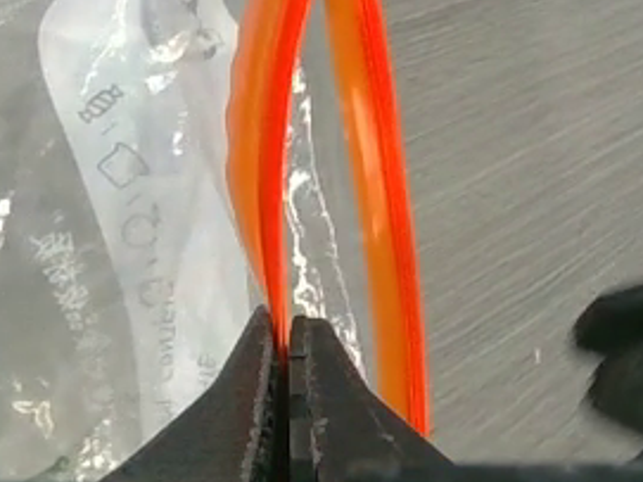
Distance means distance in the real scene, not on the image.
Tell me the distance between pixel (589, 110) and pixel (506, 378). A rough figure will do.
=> around 16 cm
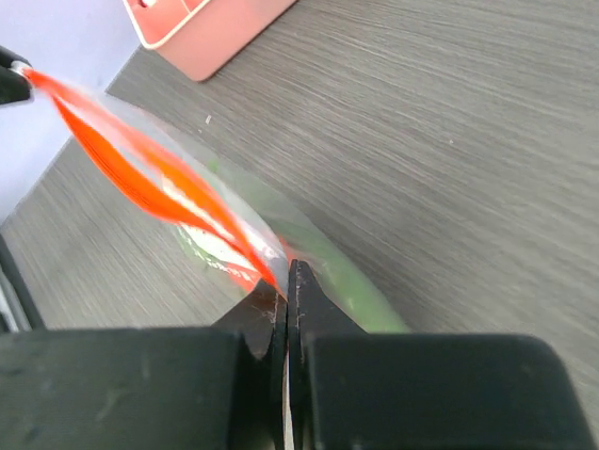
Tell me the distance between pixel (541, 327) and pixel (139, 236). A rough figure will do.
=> around 42 cm
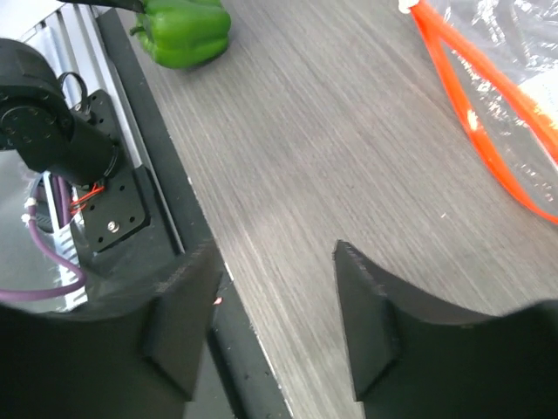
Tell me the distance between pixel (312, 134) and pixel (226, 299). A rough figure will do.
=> around 17 cm
